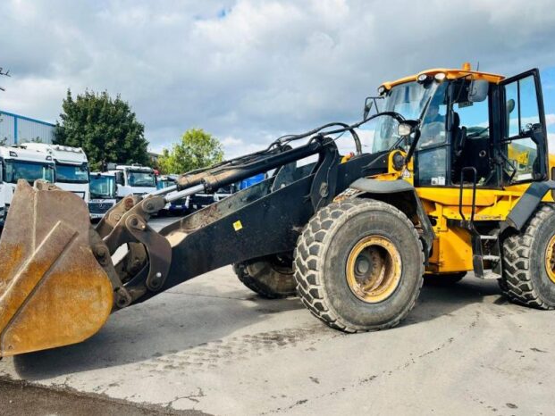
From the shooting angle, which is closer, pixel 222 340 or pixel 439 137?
pixel 222 340

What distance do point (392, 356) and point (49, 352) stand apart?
2801 mm

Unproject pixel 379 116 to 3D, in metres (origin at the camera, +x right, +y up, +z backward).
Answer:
(1.22, 1.09, -5.90)

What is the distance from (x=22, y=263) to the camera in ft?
11.6

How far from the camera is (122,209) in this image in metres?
4.40

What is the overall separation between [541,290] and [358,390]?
3.23 metres

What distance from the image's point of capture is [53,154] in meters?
18.0

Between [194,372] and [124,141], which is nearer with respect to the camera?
[194,372]

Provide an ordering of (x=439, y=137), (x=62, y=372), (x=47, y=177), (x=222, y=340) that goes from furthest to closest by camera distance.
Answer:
(x=47, y=177)
(x=439, y=137)
(x=222, y=340)
(x=62, y=372)

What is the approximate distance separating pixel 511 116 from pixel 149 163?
3755cm

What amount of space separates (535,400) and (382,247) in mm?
1908

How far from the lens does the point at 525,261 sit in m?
5.40

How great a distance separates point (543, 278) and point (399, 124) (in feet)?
7.83

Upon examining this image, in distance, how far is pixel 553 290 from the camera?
18.4ft

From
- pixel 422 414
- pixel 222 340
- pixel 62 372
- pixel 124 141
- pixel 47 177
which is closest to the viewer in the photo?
pixel 422 414

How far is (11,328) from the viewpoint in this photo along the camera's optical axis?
336 centimetres

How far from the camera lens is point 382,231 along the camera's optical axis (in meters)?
4.64

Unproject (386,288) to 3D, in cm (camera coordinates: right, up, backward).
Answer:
(105, -78, -474)

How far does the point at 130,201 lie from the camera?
439 centimetres

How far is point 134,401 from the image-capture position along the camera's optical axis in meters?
3.22

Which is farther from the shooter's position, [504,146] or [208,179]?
[504,146]

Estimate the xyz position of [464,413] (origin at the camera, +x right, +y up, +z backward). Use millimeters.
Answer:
(1158, -1277, -3049)

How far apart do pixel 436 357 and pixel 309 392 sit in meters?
1.28
